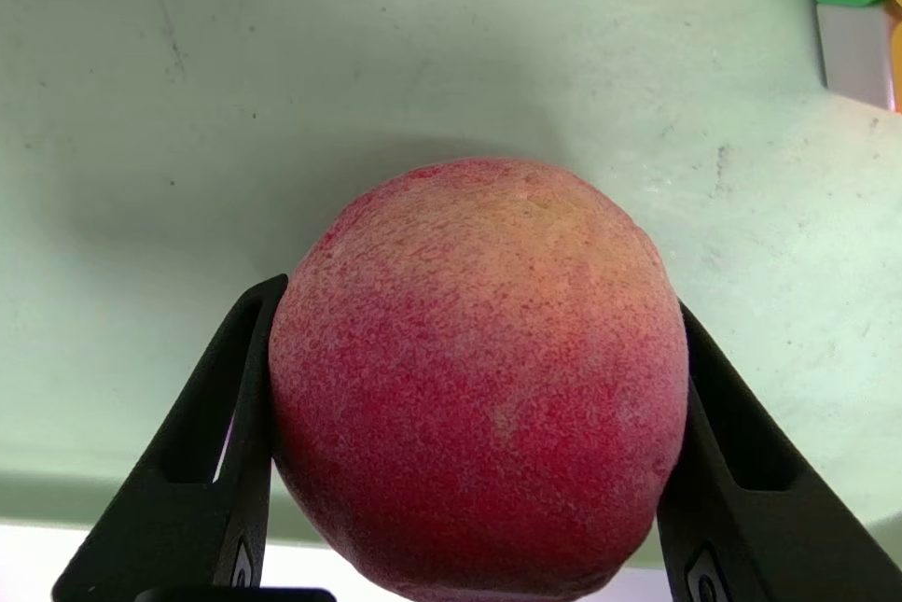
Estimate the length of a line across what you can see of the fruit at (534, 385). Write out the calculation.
True size ≈ 6.1 cm
Edges: (272, 385), (686, 385)
Apparent size = 686 - 272 = 414 px
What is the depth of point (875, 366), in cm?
15.2
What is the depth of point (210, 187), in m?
0.129
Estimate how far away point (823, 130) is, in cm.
12.3
